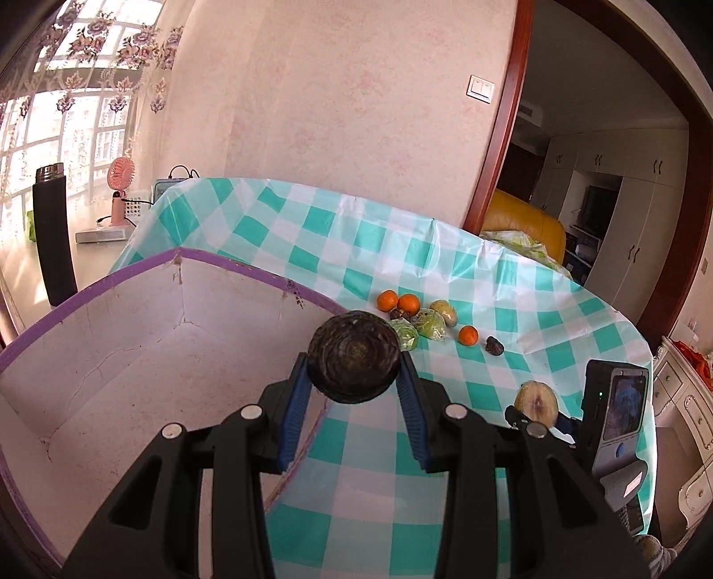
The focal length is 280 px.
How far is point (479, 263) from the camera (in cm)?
58.3
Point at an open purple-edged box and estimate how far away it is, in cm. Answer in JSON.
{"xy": [223, 263], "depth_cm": 30.0}
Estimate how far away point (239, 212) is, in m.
0.45
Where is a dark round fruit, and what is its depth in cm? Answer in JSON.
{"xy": [354, 356], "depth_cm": 10.9}
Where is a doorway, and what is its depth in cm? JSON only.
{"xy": [579, 201], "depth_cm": 241.6}
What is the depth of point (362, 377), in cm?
10.6
